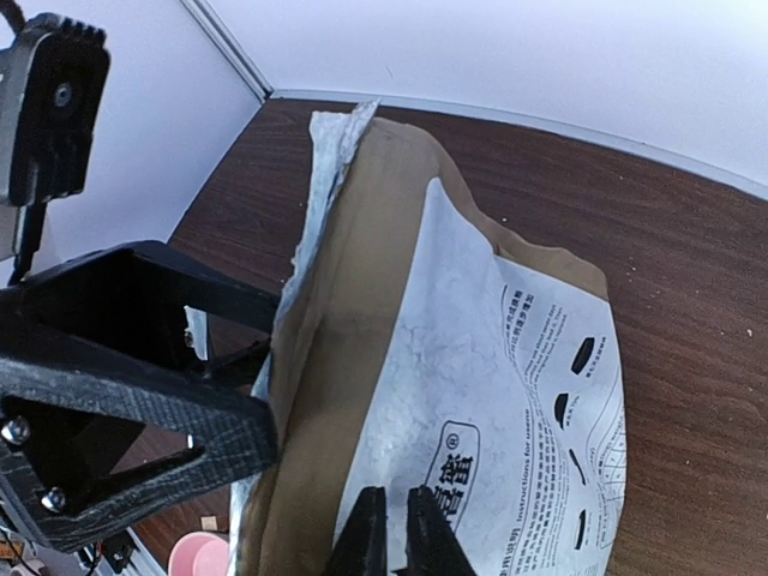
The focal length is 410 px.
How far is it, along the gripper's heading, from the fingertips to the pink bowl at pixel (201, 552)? Looks like 136 mm.
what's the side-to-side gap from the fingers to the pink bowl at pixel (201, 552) Best guess: 208 mm left.
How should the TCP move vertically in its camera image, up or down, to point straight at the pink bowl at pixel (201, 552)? Down, toward the pink bowl at pixel (201, 552).
